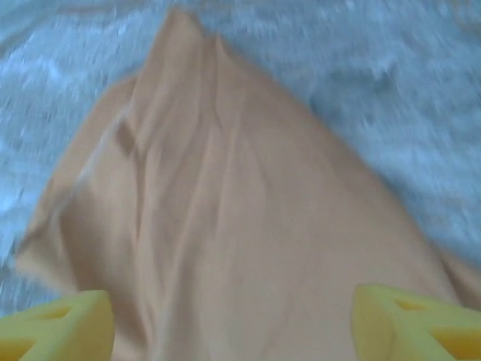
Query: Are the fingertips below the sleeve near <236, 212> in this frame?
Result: Yes.
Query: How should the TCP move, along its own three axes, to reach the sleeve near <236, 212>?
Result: Right by 0.1 in, down by 0.9 in, forward by 2.7 in.
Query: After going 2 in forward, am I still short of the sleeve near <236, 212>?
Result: Yes.
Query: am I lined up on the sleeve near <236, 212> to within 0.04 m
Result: Yes.
